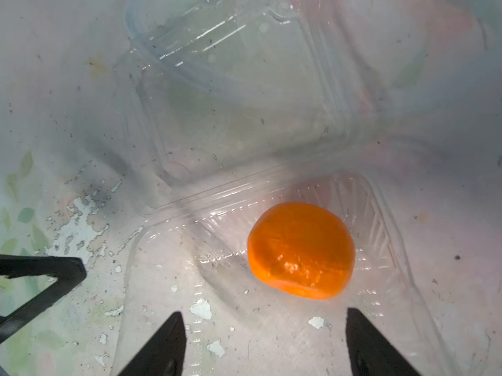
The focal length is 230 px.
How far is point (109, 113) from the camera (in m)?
0.221
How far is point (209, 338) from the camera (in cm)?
20.9
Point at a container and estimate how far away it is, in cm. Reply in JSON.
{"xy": [241, 87], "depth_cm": 18.6}
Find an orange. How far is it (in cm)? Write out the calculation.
Pixel: (300, 244)
Endpoints: (248, 236), (354, 262)
Size in pixels = √((354 − 248)² + (262 − 236)²) = 109 px
Actual size ≈ 6.1 cm
Distance from the camera = focal length × actual size ÷ size in pixels = 230 × 6.1 ÷ 109 = 12.9 cm
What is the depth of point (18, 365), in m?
0.281
